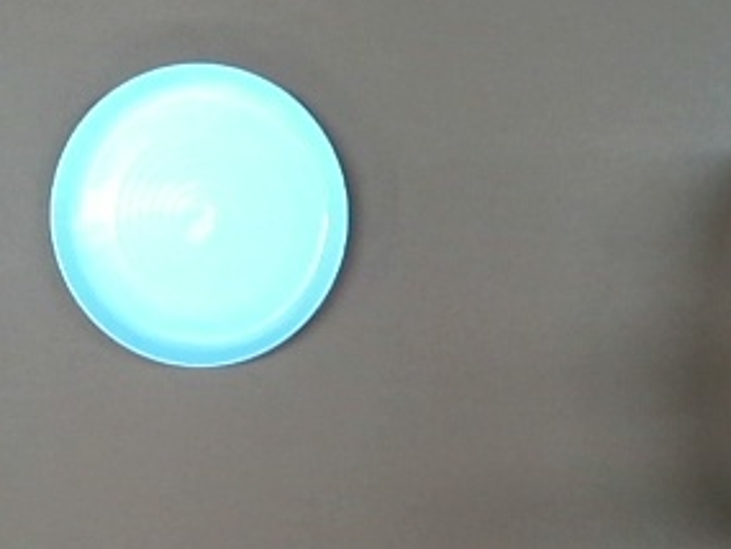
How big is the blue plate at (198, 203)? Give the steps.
Real span ~ 18.5 cm
Opposite edges: (200, 65), (200, 365)
Span in the image = 365 - 65 = 300 px
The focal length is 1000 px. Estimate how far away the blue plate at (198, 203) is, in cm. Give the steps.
Distance = focal length * real span / span in the image = 1000 * 18.5 / 300 = 61.7 cm
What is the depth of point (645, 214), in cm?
62.2
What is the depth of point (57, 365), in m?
0.649
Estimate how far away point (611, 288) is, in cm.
63.0
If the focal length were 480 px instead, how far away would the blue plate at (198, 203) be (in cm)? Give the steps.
Distance = focal length * real span / span in the image = 480 * 18.5 / 300 = 29.6 cm
